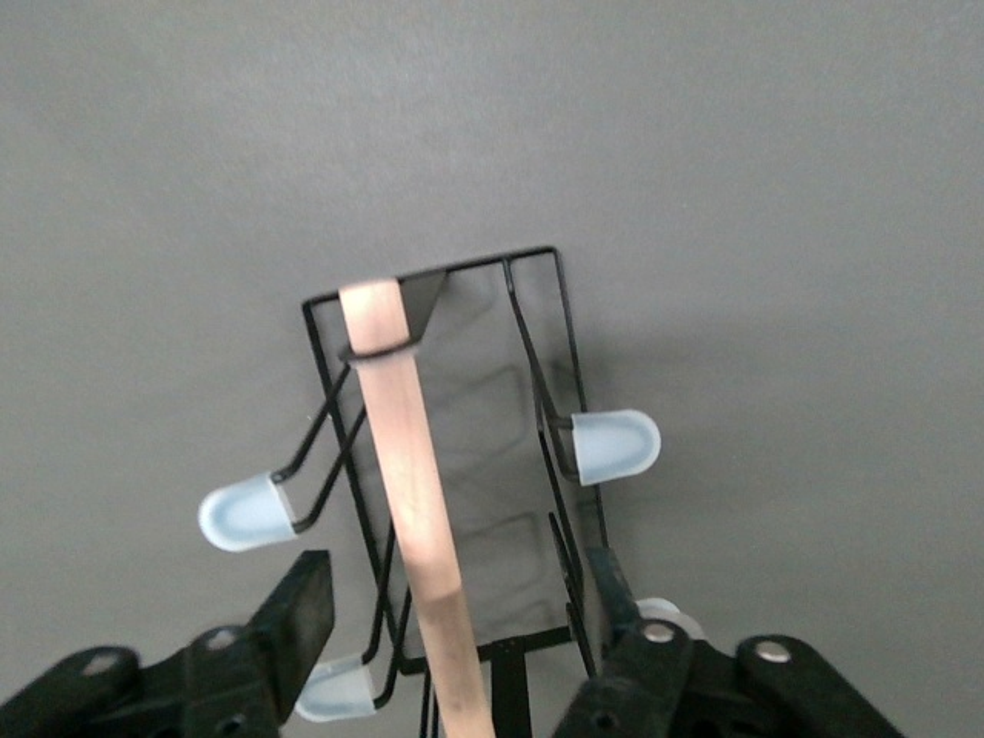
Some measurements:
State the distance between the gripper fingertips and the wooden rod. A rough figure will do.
9 cm

